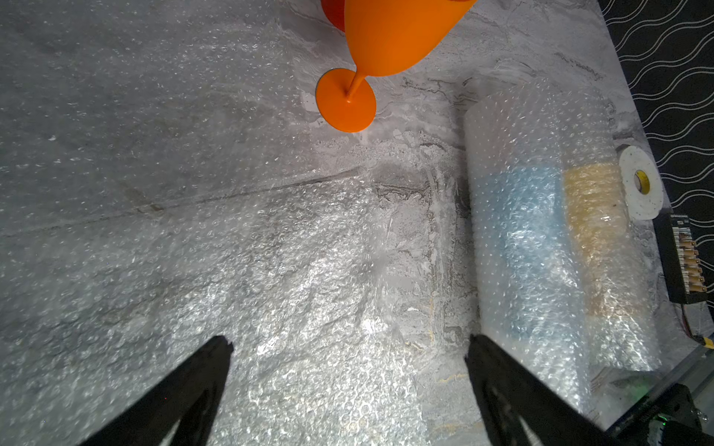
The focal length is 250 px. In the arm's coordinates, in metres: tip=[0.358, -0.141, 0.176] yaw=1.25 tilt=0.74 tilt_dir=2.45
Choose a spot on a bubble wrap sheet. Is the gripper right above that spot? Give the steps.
Bubble wrap sheet: pixel (621, 305)
Spot straight below the gripper: (300, 302)
Offset right in the picture: about 0.354 m
Offset up in the picture: about -0.010 m
Picture right, in the arm's axes = (cos(yaw), sin(yaw)) = (cos(1.25), sin(1.25)) = (0.315, 0.949)
Picture up, in the arm's axes = (-sin(yaw), cos(yaw)) = (-0.949, 0.315)
Move = offset right * picture right + offset up * picture up = 0.354 * (0.315, 0.949) + (-0.010) * (-0.949, 0.315) = (0.121, 0.333) m
New position = tip + move = (0.358, -0.141) + (0.121, 0.333) = (0.479, 0.192) m
Length of the move = sqrt(0.121^2 + 0.333^2) = 0.354 m
Lined up (within 0.02 m)? 0.354 >= 0.02, so no
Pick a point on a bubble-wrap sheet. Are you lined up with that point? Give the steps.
Bubble-wrap sheet: pixel (531, 298)
Spot straight below the gripper: (300, 302)
Offset right in the picture: about 0.216 m
Offset up in the picture: about 0.003 m
Picture right, in the arm's axes = (cos(yaw), sin(yaw)) = (cos(1.25), sin(1.25)) = (0.315, 0.949)
Picture up, in the arm's axes = (-sin(yaw), cos(yaw)) = (-0.949, 0.315)
Move = offset right * picture right + offset up * picture up = 0.216 * (0.315, 0.949) + 0.003 * (-0.949, 0.315) = (0.065, 0.206) m
New position = tip + move = (0.358, -0.141) + (0.065, 0.206) = (0.423, 0.065) m
Length of the move = sqrt(0.065^2 + 0.206^2) = 0.216 m
Lined up (within 0.02 m)? 0.216 >= 0.02, so no
